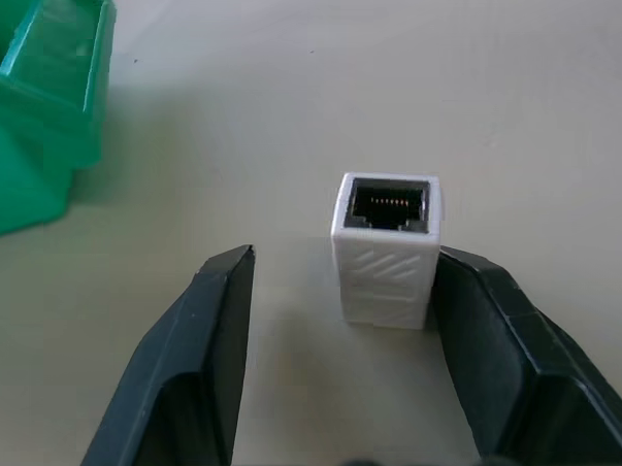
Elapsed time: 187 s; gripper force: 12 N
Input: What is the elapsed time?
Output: 187 s
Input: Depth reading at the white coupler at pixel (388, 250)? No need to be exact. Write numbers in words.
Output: Eight centimetres.
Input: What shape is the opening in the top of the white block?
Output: Roughly square
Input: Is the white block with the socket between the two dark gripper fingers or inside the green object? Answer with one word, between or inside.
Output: Between
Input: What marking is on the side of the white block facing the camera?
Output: It has raised slanted ridges.
